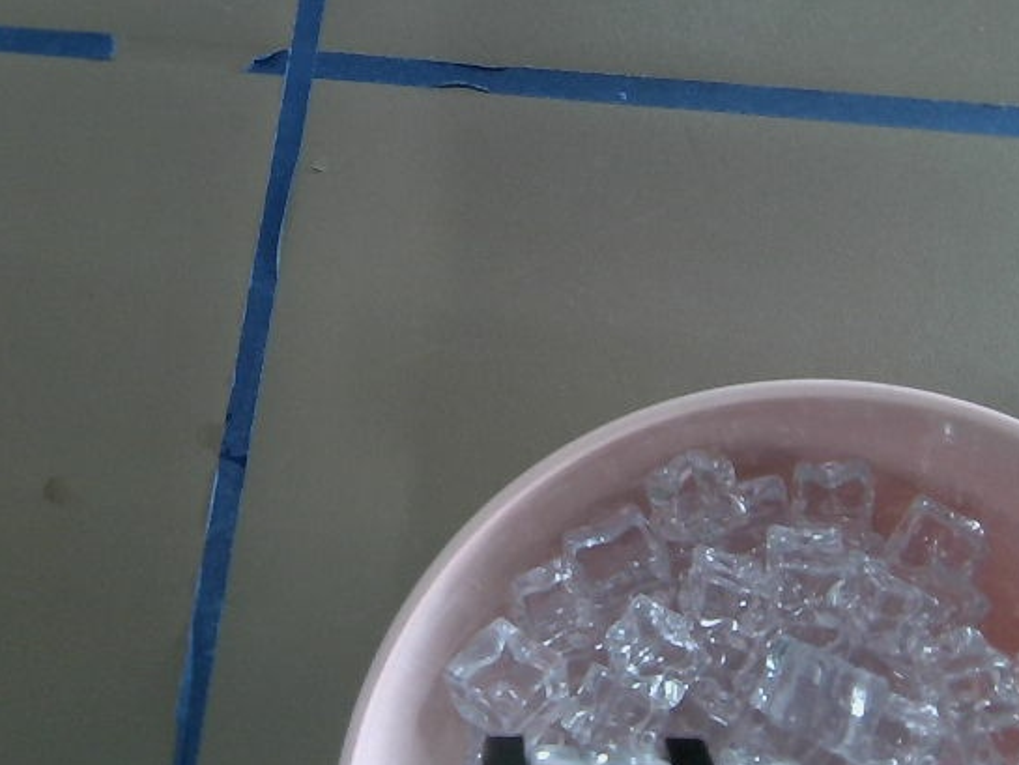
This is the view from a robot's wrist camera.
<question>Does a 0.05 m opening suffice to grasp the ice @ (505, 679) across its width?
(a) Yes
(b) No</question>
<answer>a</answer>
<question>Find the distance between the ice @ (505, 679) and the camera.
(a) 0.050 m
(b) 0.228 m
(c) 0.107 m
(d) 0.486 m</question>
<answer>b</answer>
